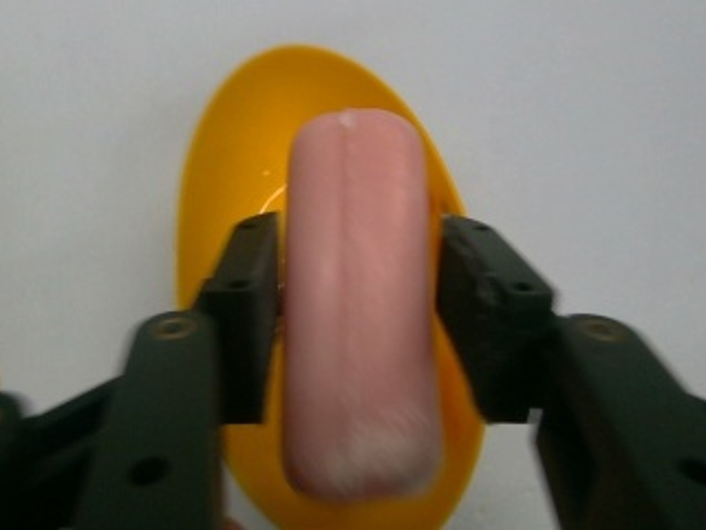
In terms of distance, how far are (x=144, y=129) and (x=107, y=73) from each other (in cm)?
3.0

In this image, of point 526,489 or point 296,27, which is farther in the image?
point 296,27

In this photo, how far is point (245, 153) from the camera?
134 millimetres

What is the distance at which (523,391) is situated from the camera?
0.080 metres

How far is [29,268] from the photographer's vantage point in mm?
164

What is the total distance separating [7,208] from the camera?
169mm

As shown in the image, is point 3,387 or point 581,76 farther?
point 581,76

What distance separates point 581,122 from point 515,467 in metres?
0.136

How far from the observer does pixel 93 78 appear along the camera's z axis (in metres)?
0.186

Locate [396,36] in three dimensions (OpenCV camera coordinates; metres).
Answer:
(0.018, -0.097, 0.203)

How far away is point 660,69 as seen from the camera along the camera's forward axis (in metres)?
0.210

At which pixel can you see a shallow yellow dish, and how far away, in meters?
(226, 166), 0.129 meters

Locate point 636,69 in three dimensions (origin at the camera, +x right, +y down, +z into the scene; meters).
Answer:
(0.120, -0.083, 0.209)

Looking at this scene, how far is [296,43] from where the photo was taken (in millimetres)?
198

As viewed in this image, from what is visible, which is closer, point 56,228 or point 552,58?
point 56,228

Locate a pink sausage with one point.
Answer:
[362,321]

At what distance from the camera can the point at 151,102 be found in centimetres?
18.6

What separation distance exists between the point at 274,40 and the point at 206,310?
157 millimetres
